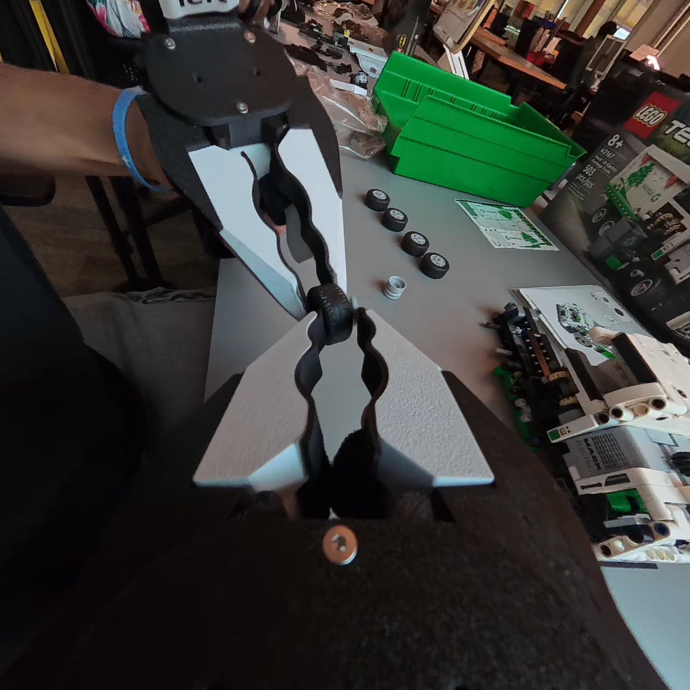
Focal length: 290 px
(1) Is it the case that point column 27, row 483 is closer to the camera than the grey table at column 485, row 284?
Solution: Yep.
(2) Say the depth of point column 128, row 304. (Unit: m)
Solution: 0.352 metres.
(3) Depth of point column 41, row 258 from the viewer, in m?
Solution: 1.008 metres.
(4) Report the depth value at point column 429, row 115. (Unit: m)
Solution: 0.377 metres.
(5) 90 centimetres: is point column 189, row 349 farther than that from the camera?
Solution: Nope.
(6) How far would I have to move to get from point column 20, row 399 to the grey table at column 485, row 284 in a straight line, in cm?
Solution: 39.9 centimetres.
